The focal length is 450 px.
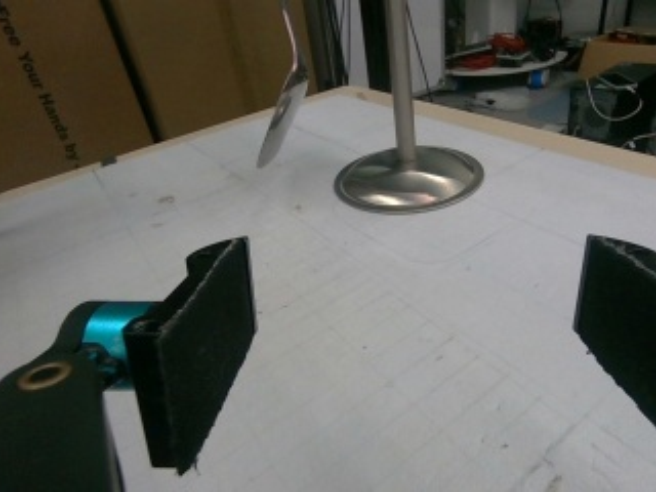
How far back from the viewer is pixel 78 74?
1468mm

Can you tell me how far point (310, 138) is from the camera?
1.900 feet

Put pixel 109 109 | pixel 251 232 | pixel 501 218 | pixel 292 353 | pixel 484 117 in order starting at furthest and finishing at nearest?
pixel 109 109, pixel 484 117, pixel 251 232, pixel 501 218, pixel 292 353

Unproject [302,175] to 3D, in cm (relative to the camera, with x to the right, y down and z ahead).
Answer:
(-2.7, -7.7, 48.8)

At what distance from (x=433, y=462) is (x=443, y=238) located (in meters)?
0.183

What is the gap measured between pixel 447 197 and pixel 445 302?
5.29 inches

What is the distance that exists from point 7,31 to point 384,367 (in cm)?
158.8

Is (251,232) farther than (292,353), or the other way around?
(251,232)

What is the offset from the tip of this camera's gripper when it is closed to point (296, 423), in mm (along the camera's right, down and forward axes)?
(-35, 83, 116)

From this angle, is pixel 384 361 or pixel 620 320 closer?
pixel 620 320

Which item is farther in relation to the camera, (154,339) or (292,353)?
(292,353)

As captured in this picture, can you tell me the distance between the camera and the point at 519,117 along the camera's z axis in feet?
7.484

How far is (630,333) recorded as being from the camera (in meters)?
0.079

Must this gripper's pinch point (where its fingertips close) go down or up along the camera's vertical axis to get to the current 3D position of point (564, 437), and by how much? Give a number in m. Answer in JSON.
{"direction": "down", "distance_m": 0.081}

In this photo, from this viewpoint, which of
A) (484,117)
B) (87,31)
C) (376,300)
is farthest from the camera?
(87,31)

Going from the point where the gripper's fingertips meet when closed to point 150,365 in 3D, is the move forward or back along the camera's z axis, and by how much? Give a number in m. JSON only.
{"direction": "back", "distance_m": 0.046}

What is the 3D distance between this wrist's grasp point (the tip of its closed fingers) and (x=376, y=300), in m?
0.186

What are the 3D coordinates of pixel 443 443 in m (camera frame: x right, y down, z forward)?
(0.054, 0.092, 0.203)

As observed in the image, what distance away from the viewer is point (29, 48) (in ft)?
4.530

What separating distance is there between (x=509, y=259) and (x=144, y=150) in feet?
1.732

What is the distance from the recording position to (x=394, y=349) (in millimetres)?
256

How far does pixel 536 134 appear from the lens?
18.92 inches

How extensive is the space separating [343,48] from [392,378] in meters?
1.619

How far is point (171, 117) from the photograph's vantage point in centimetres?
168.0

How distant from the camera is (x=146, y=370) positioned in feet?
0.215

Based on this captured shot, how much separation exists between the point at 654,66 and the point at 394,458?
1890 millimetres

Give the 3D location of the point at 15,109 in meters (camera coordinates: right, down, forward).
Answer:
(-0.928, -0.407, 1.411)
